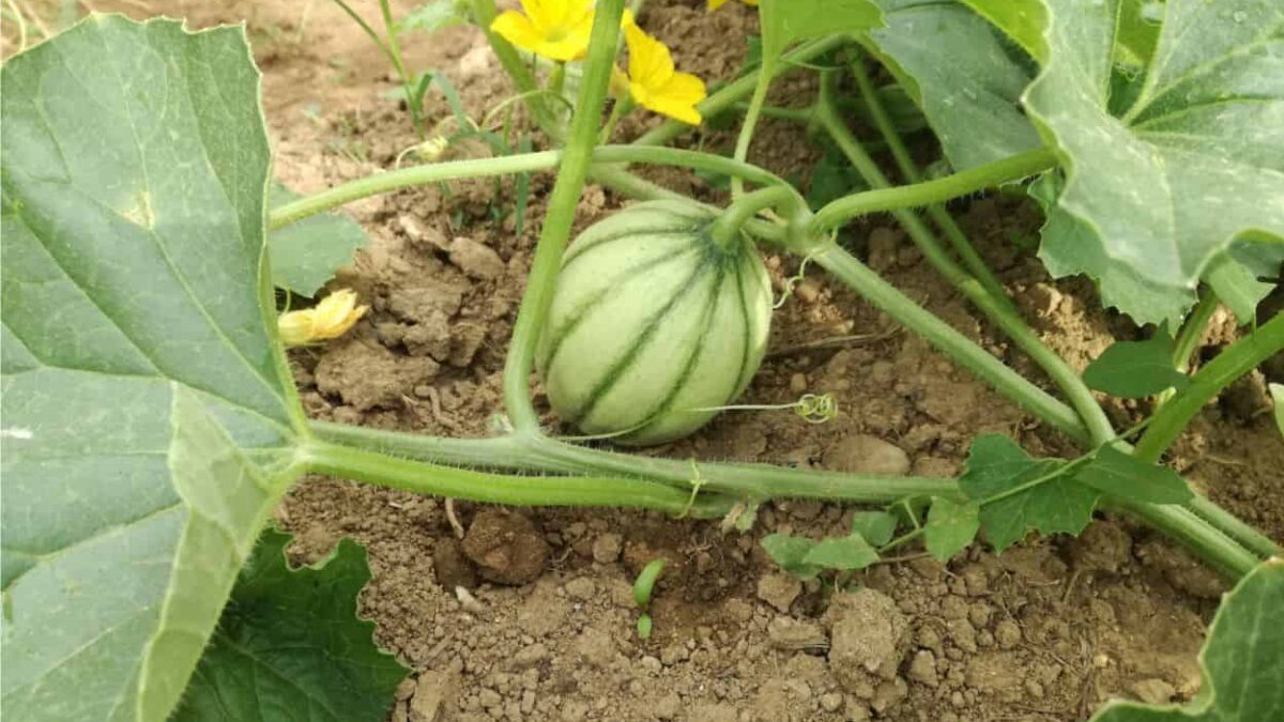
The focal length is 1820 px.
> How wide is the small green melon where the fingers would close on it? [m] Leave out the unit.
0.097
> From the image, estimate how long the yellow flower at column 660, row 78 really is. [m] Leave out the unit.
0.050
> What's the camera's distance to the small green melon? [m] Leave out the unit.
0.692
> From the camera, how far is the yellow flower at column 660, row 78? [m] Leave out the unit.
0.753
